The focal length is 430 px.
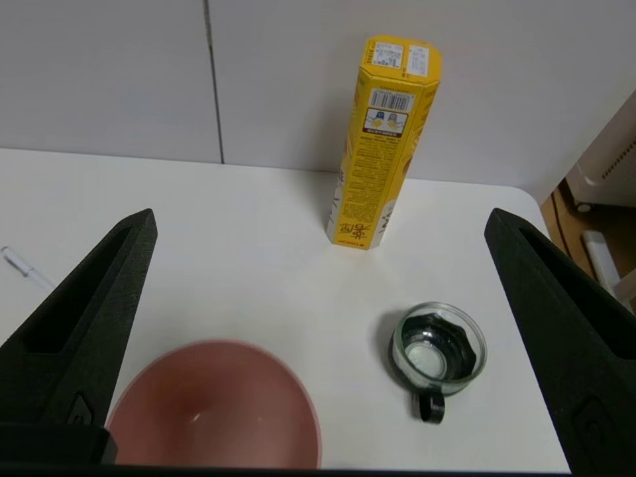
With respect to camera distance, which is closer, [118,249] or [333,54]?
[118,249]

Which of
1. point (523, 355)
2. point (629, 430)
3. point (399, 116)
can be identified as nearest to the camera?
point (629, 430)

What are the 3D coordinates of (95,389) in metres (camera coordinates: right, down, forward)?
(-0.042, 0.028, 0.077)

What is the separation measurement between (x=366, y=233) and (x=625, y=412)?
0.40 m

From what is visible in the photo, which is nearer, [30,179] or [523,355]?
[523,355]

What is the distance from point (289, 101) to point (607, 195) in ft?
4.40

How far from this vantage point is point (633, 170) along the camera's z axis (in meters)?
1.32

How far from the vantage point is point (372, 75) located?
12.38 inches

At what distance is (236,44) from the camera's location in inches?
16.18

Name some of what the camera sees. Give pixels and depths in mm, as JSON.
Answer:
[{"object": "carton", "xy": [385, 145], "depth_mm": 362}]

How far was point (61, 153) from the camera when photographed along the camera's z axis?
53.3 centimetres

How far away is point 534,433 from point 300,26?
42.0 centimetres

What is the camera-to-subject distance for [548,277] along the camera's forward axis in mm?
95

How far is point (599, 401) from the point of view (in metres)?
0.08

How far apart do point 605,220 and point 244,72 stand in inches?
59.56

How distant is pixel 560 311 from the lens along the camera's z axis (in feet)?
0.29

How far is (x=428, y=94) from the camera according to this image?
12.75 inches

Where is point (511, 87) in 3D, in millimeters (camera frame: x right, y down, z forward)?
(196, -154, 454)
